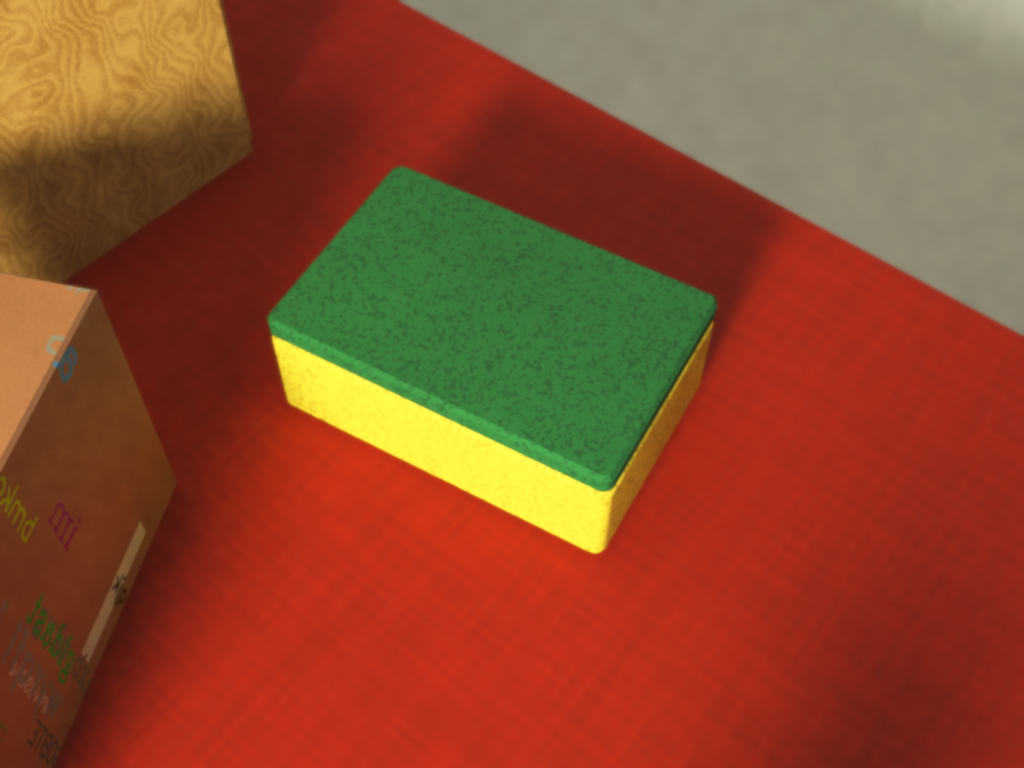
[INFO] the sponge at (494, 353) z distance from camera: 27.7 cm
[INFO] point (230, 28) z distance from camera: 39.2 cm
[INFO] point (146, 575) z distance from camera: 28.4 cm
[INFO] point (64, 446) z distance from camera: 23.7 cm
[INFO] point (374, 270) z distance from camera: 29.1 cm
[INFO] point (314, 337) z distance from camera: 28.0 cm
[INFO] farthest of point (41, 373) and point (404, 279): Point (404, 279)
